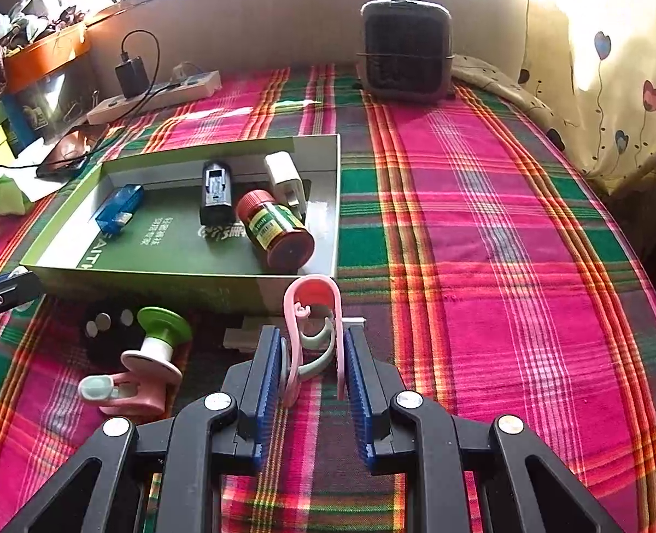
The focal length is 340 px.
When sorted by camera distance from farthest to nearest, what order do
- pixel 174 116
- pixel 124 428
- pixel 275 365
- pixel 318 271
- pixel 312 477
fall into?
pixel 174 116, pixel 318 271, pixel 312 477, pixel 275 365, pixel 124 428

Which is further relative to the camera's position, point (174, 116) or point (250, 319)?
point (174, 116)

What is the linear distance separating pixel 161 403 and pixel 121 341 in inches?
1.98

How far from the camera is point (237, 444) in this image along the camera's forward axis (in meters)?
0.068

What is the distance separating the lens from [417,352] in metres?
0.169

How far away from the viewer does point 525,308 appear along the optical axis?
0.588 feet

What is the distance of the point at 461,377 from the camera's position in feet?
0.514

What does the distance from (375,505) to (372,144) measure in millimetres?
296

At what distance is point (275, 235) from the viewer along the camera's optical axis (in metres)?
0.186

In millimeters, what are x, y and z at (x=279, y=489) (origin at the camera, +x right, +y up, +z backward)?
(-20, -101, -126)

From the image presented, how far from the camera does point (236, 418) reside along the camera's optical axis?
76mm

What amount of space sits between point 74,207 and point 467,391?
33.6 centimetres

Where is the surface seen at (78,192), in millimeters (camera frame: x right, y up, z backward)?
(-232, 68, -246)

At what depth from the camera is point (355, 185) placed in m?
0.268

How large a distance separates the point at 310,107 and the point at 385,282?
278 millimetres

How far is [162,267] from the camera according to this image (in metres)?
0.218

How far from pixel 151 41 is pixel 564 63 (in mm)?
782

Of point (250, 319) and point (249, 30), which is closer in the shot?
point (250, 319)

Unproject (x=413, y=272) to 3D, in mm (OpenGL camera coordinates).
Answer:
(53, -4, -205)

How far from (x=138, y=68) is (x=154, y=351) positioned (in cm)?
53.5

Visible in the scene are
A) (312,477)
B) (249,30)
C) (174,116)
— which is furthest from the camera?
(249,30)

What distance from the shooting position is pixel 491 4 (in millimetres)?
402

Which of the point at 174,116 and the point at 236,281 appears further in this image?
the point at 174,116
